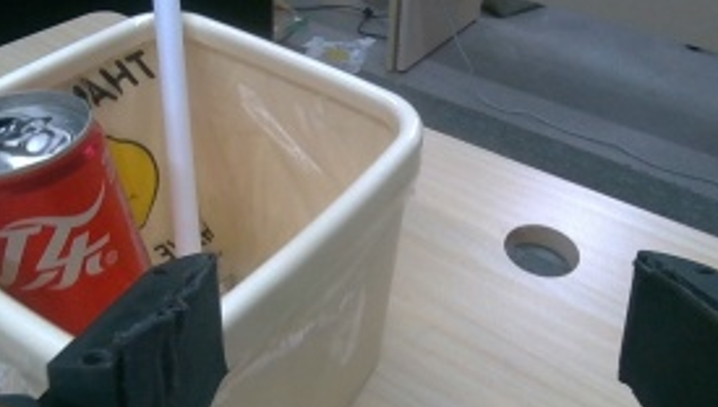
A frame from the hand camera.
nearest to cam (the spot at pixel (497, 43)|the spot at pixel (405, 293))	the spot at pixel (405, 293)
camera range to the tub at (322, 309)	8 in
the spot at pixel (176, 30) compared to the spot at pixel (680, 56), nearer	the spot at pixel (176, 30)
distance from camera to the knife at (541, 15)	not found
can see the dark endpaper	false
stick pixel	(173, 92)
